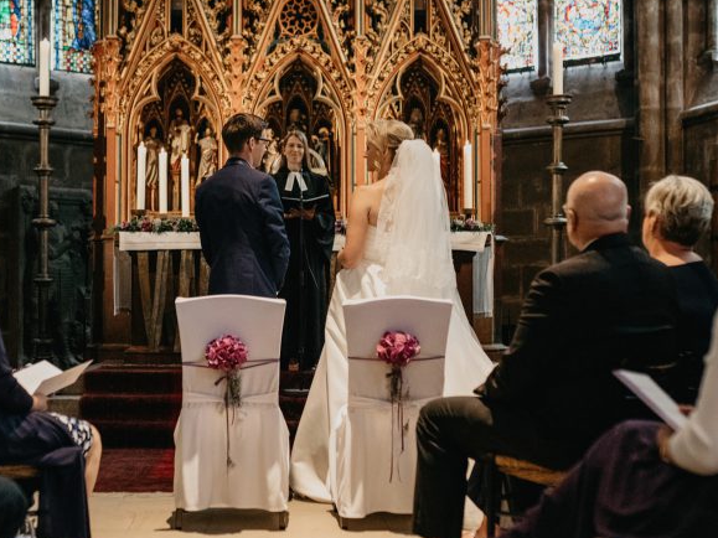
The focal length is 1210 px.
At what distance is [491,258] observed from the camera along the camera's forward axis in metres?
9.27

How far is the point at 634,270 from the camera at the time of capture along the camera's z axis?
3.56m

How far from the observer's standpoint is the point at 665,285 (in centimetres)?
360

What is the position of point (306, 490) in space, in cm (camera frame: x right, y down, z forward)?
(-25, 104, 573)

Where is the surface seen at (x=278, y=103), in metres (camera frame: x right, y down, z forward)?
(-0.66, -1.35, 9.78)

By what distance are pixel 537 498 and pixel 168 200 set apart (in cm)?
601

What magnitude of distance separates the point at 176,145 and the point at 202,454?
15.7ft

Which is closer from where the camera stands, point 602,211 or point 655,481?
point 655,481

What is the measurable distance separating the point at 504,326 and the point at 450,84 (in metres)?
4.65

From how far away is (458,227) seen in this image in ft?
29.1

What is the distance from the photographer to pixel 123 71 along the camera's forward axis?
9.05 metres

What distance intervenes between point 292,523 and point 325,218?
2887mm

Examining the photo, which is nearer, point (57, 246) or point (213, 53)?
point (213, 53)

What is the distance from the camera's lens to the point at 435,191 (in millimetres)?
5901

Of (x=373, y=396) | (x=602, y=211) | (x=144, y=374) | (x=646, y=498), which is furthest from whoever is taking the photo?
(x=144, y=374)

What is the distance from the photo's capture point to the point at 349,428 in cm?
512

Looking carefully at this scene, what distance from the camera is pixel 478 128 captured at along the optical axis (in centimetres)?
943

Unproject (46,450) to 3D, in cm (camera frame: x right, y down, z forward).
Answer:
(-102, 59, 389)

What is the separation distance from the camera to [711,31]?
502 inches

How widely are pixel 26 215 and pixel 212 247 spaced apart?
770cm

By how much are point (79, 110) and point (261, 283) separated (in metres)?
8.25

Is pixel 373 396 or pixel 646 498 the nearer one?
pixel 646 498

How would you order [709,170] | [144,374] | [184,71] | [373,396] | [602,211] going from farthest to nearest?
[709,170] → [184,71] → [144,374] → [373,396] → [602,211]
